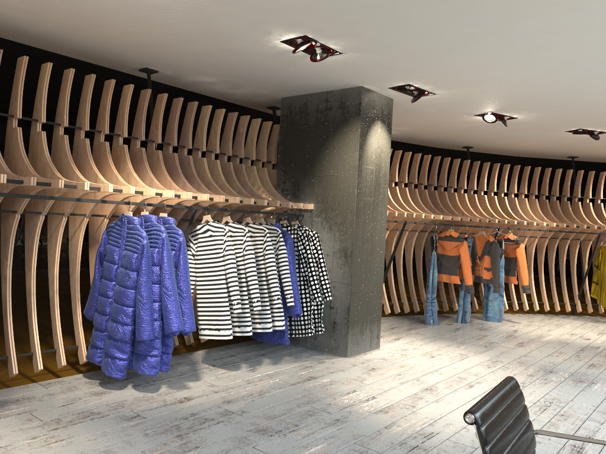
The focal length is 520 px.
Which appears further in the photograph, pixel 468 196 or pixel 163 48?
pixel 468 196

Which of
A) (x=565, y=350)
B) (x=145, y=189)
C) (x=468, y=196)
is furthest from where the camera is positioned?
(x=468, y=196)

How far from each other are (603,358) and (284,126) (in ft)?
14.7

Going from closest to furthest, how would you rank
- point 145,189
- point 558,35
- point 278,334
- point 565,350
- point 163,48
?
1. point 558,35
2. point 145,189
3. point 163,48
4. point 278,334
5. point 565,350

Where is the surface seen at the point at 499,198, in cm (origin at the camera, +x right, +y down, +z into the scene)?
(335, -34, 896)

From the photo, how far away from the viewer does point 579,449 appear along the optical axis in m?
3.36

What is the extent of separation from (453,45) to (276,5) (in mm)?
1456

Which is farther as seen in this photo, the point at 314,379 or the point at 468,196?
the point at 468,196

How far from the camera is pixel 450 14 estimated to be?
3.45 m

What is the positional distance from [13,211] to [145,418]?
1.85 m

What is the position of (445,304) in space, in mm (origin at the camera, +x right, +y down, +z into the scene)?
(2242, 1363, 8233)

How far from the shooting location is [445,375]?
490 cm

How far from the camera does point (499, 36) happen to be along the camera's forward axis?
3.79 m

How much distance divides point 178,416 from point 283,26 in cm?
284

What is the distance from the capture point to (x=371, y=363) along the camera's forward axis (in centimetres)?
517

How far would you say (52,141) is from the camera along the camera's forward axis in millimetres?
4437

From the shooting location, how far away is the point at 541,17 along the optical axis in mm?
3421

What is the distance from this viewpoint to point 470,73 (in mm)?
4731

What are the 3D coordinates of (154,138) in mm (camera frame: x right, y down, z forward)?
(-1438, -774, 5071)

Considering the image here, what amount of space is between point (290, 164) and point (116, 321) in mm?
2707

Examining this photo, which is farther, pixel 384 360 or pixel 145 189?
pixel 384 360

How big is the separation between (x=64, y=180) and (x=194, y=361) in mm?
2043

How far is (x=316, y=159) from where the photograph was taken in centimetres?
570
